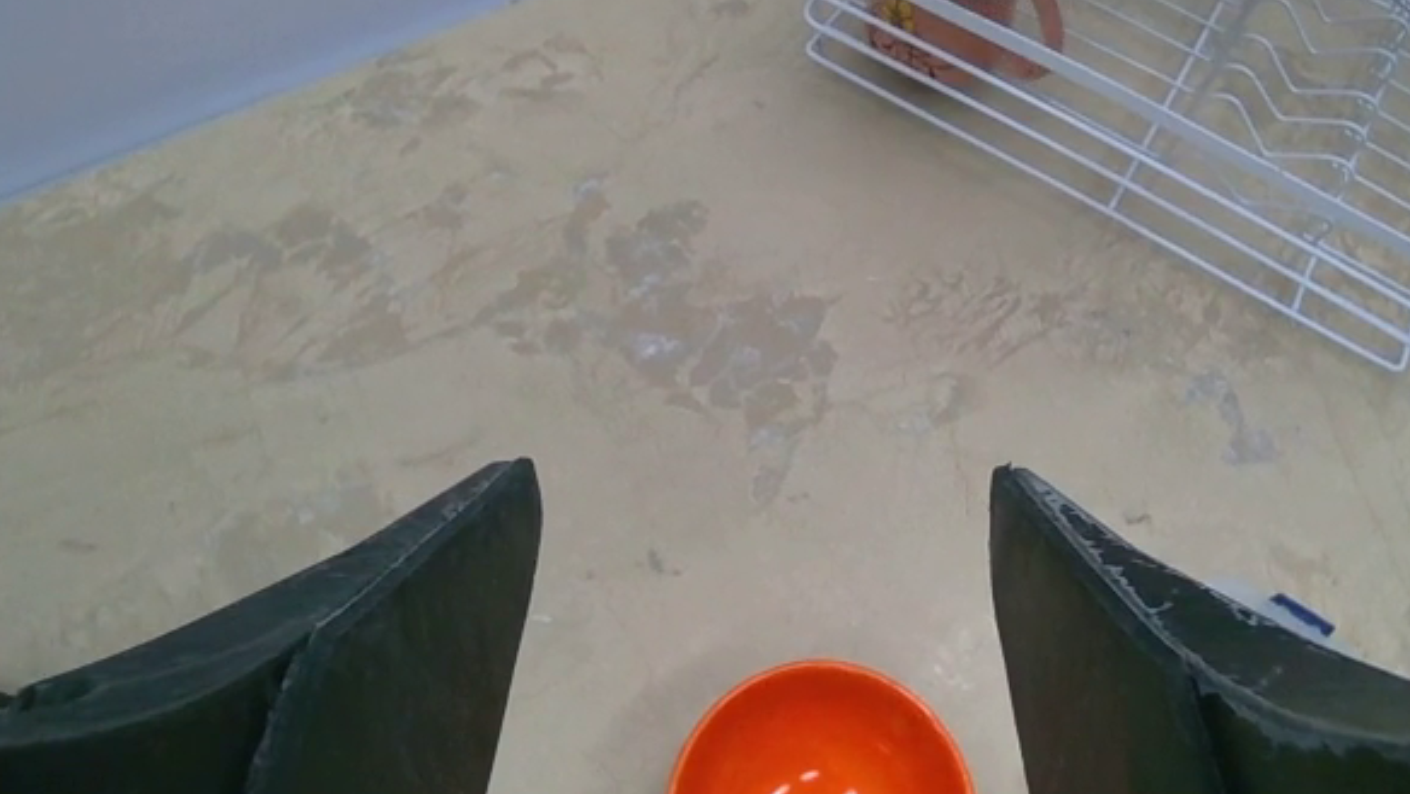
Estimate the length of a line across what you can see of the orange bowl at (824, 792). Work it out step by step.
Physical span ~ 10.6 cm
Edges: (674, 774), (966, 774)
Span in the image = 966 - 674 = 292 px
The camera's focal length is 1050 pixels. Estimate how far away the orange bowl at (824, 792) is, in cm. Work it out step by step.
Distance = focal length * physical span / span in the image = 1050 * 10.6 / 292 = 38.1 cm
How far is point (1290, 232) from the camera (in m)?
0.586
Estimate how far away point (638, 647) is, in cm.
44.0
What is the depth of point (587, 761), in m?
0.415
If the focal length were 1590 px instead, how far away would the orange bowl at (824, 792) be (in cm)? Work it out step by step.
Distance = focal length * physical span / span in the image = 1590 * 10.6 / 292 = 57.7 cm
